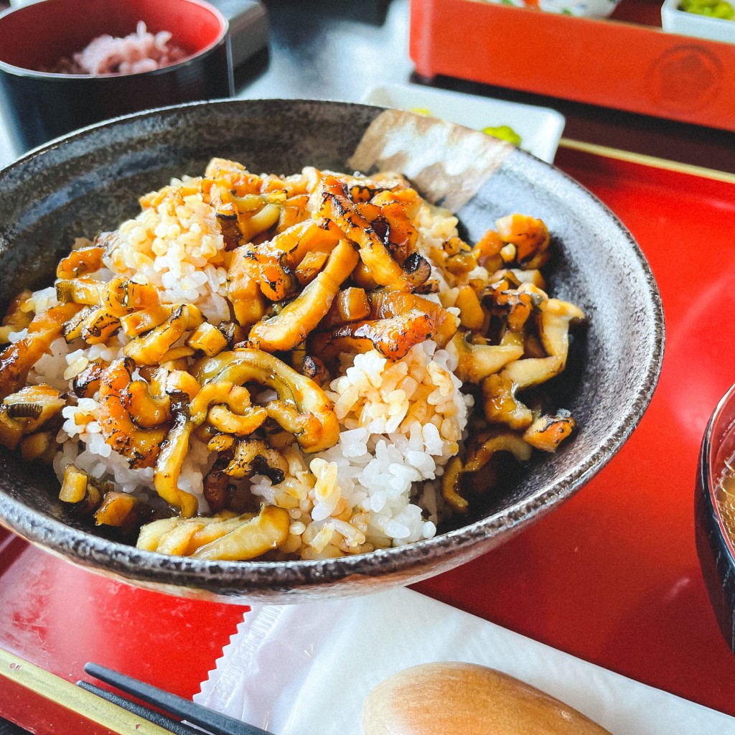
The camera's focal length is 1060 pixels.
I'd like the real length of the white small dish seen at (478,114), please. I need it in centimeters. Return JSON. -> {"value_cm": 8}
What is the depth value of the white small dish seen at (478,114) in centimeters? Return JSON. -> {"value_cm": 46}
